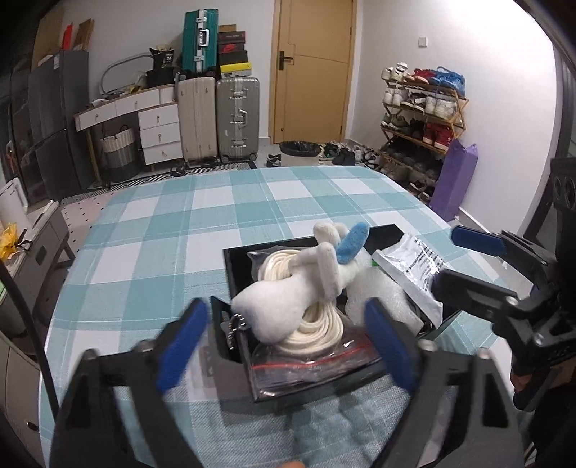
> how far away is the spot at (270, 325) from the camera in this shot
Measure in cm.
approx. 11.2 centimeters
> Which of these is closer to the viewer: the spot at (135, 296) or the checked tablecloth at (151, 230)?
the spot at (135, 296)
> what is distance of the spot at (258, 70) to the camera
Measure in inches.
approx. 66.3 inches
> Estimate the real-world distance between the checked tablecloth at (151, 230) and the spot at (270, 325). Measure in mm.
approx. 283 millimeters
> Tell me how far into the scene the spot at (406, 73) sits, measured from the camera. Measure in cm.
approx. 110.1 centimeters
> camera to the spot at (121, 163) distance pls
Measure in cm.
approx. 139.8 centimeters
